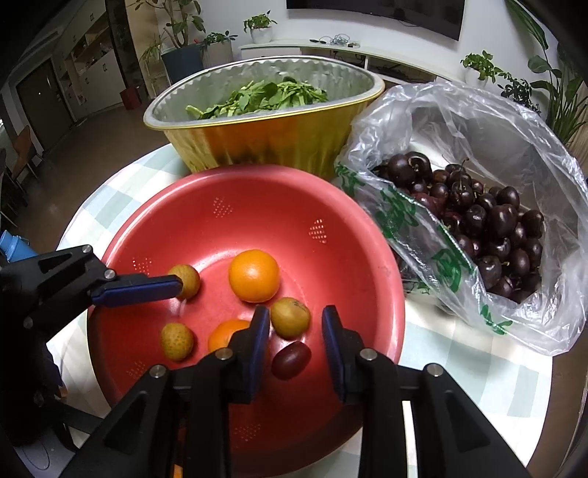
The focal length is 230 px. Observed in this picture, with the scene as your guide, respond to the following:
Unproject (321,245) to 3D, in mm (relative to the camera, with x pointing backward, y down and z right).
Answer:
(-158, -7, 19)

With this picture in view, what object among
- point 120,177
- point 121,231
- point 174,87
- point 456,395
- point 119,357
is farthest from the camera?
point 120,177

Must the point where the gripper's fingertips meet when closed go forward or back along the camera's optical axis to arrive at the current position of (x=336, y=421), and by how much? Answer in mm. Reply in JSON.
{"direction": "back", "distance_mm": 51}

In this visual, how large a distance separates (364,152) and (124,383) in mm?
214

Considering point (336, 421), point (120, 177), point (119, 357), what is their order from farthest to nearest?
point (120, 177) > point (119, 357) > point (336, 421)

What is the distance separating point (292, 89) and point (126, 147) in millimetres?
1782

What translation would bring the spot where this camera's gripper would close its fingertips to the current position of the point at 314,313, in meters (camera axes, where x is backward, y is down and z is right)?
(-0.026, 0.004, 0.013)

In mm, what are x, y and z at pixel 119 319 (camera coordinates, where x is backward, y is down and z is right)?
(-116, 44, -120)

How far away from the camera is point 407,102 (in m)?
0.129

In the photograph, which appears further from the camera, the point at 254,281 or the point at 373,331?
the point at 254,281

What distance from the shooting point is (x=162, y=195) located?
146mm

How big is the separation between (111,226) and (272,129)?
22.9 cm

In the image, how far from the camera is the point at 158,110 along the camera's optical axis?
0.164 m

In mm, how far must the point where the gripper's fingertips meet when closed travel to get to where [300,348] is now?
22

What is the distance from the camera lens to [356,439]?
0.111 meters

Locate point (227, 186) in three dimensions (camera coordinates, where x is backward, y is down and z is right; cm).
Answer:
(-15.8, -5.1, -5.0)

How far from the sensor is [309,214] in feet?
0.502

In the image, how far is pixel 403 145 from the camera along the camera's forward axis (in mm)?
179

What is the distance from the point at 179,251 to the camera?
16.7 cm

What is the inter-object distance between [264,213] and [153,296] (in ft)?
0.328

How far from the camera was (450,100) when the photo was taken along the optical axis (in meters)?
0.124

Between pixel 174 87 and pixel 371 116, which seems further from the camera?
pixel 174 87

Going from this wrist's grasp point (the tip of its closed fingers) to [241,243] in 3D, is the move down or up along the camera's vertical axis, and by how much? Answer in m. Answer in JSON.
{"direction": "up", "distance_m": 0.046}

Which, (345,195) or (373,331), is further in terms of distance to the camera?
(345,195)

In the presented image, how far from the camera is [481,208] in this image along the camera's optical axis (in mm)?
152

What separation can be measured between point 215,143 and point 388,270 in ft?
0.462

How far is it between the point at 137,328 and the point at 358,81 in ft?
1.054
